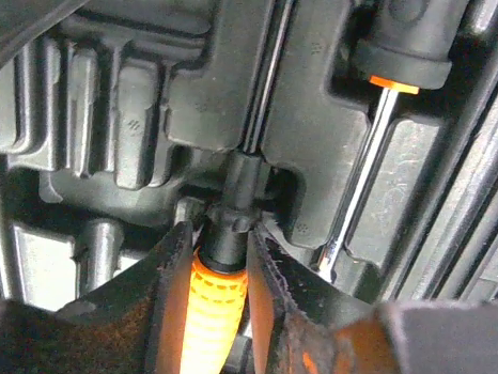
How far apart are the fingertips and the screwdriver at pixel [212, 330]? Distance is 3.4 cm.
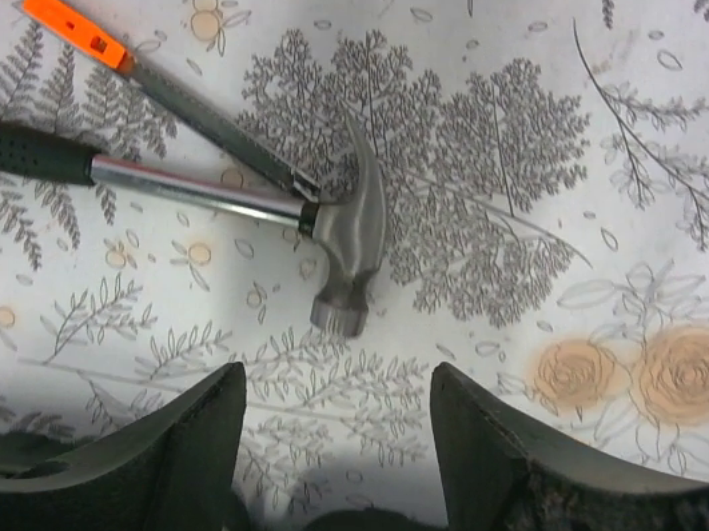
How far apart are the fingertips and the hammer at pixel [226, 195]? Distance is 7.6 cm.
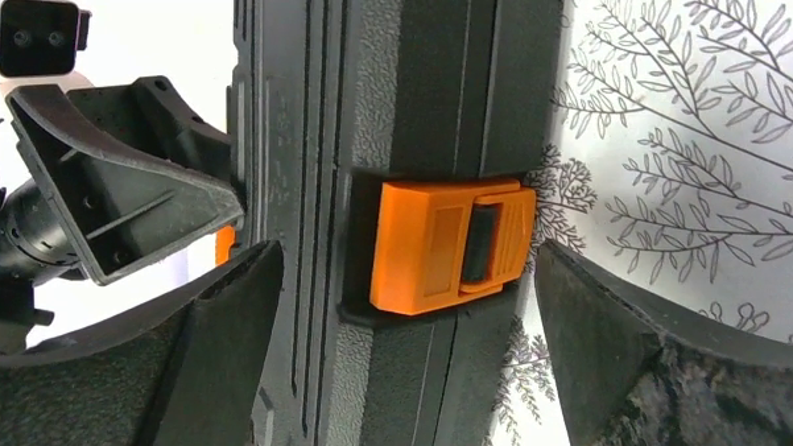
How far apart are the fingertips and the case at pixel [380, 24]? Distance is 6.3 cm.
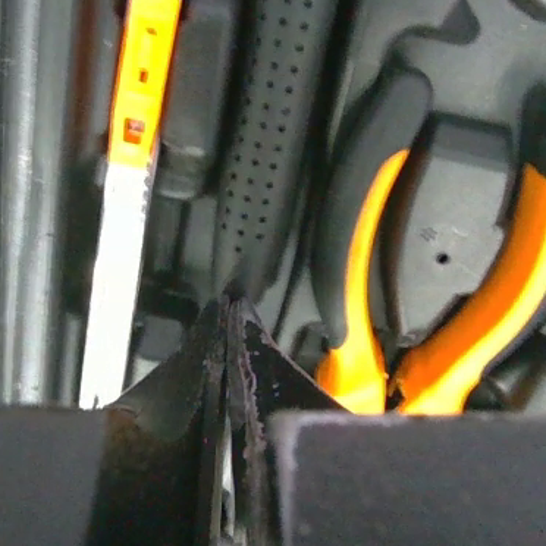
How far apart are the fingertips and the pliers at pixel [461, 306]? Distance is 6.1 cm.
